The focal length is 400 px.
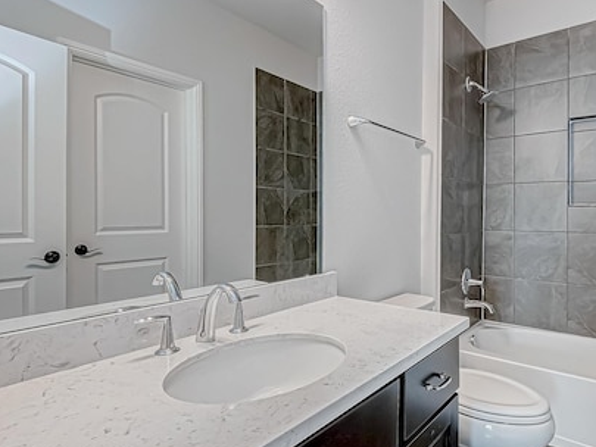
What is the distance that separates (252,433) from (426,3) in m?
2.27

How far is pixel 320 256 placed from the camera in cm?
150

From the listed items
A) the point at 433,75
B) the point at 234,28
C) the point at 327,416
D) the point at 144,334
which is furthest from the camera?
the point at 433,75

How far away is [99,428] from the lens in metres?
0.63

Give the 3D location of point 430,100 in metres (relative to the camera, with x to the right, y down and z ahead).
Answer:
(0.74, -0.68, 2.10)

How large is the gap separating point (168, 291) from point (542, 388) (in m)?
1.83

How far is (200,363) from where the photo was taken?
94 centimetres

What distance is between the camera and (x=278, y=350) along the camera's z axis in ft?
3.49

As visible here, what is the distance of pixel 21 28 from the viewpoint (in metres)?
0.84

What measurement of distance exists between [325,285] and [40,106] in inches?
38.2

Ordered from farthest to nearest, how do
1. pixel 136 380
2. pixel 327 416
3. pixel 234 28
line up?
1. pixel 234 28
2. pixel 136 380
3. pixel 327 416

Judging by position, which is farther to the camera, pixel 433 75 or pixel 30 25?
pixel 433 75

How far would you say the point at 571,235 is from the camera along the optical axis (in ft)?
7.44

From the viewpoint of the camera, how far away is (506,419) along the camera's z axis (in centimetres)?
132

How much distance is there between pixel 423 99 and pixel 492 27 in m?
1.08

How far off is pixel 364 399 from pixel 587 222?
88.0 inches

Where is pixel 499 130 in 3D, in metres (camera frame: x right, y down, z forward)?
(1.40, -0.65, 2.58)

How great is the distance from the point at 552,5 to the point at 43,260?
297cm

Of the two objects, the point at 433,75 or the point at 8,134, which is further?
the point at 433,75

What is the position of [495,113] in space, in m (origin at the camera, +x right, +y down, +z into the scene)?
(1.38, -0.77, 2.60)

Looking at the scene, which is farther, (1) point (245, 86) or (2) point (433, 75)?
(2) point (433, 75)

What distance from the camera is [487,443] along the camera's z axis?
4.44ft

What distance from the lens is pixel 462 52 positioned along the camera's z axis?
2.32m
